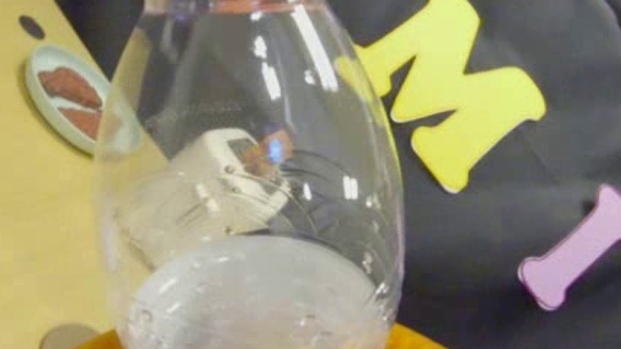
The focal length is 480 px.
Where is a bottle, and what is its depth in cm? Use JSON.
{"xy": [249, 175], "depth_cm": 7.7}
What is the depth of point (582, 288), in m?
0.77
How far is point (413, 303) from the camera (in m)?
0.81
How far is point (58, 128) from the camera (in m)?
0.58
